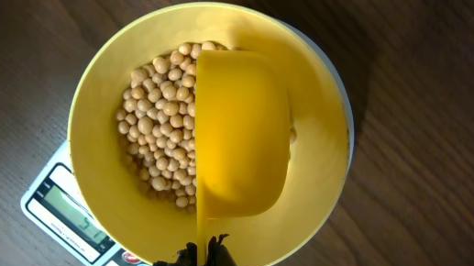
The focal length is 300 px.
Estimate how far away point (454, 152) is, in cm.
19.5
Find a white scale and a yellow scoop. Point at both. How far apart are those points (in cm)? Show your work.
White scale: at (54, 207), depth ~ 21.5 cm
Yellow scoop: at (244, 124), depth ~ 9.1 cm
Offset across the image ~ 12.5 cm
Depth offset = 21.5 - 9.1 = 12.4 cm
Total distance = sqrt(offset across the image**2 + depth offset**2) = sqrt(12.5**2 + 12.4**2) = 17.6 cm
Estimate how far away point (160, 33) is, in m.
0.122
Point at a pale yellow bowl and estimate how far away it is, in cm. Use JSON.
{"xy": [149, 227], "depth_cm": 15.5}
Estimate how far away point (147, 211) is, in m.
0.161
